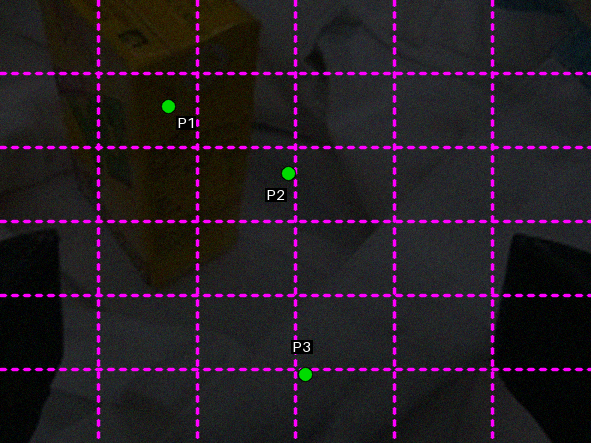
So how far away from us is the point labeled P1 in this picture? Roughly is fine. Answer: 16 centimetres
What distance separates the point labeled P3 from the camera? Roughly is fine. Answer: 14 centimetres
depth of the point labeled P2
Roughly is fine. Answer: 27 centimetres
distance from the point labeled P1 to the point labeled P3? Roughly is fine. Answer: 8 centimetres
